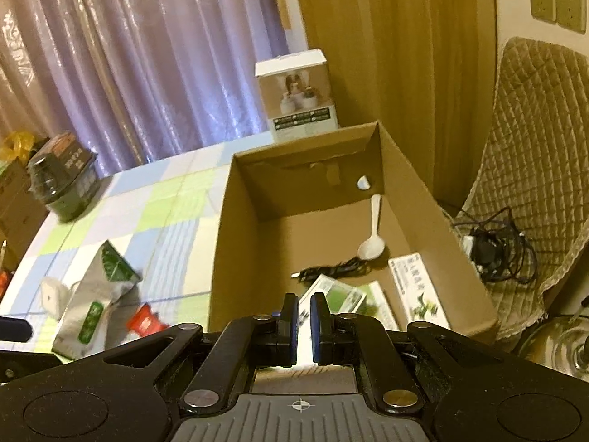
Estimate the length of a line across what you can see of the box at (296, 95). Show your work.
Actual span ≈ 12.9 cm
Edge pixels: (262, 103), (330, 88)
Span in the image = √((330 − 262)² + (103 − 88)²) = 70 px
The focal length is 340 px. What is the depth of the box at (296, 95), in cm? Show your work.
Distance from the camera = focal length × actual span ÷ span in the image = 340 × 12.9 ÷ 70 = 62.7 cm
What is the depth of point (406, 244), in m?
0.445
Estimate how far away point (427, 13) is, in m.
0.651
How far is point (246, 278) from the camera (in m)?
0.393
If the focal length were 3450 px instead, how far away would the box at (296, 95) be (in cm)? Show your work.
Distance from the camera = focal length × actual span ÷ span in the image = 3450 × 12.9 ÷ 70 = 635.8 cm
